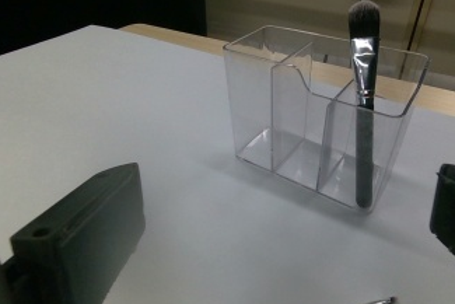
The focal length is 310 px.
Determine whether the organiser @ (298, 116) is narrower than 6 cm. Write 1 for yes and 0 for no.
0
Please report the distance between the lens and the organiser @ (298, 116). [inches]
around 8.1 in
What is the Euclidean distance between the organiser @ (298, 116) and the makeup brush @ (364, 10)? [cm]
around 8.3 cm
